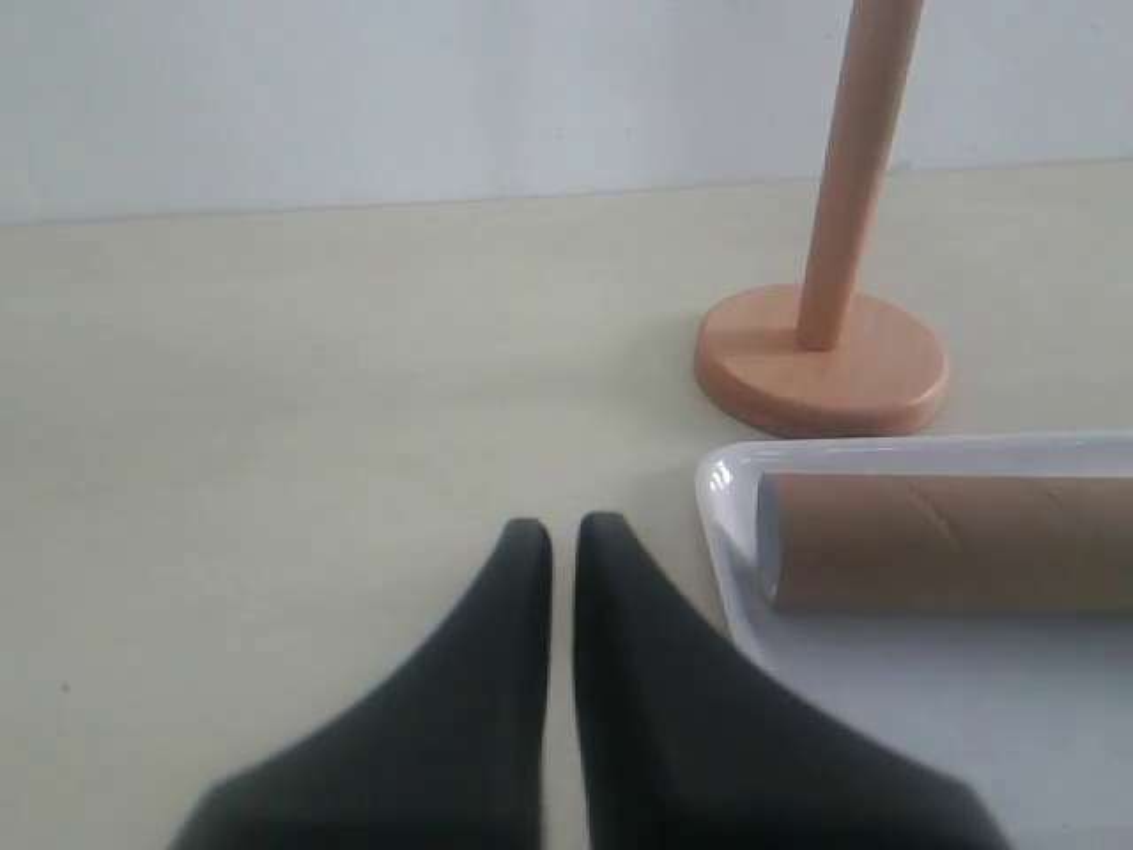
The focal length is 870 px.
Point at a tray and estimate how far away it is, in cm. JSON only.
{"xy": [1017, 703], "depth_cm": 30.1}
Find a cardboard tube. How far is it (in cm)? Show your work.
Position in the image: (946, 544)
Opposite edges: (944, 610), (945, 476)
Span in pixels = √((945 − 944)² + (610 − 476)²) = 134 px
True span ≈ 4.8 cm
Distance = focal length × true span ÷ span in pixels = 870 × 4.8 ÷ 134 = 31.2 cm
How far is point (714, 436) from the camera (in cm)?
42.6
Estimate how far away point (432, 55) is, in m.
0.609
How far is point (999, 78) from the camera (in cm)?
66.3
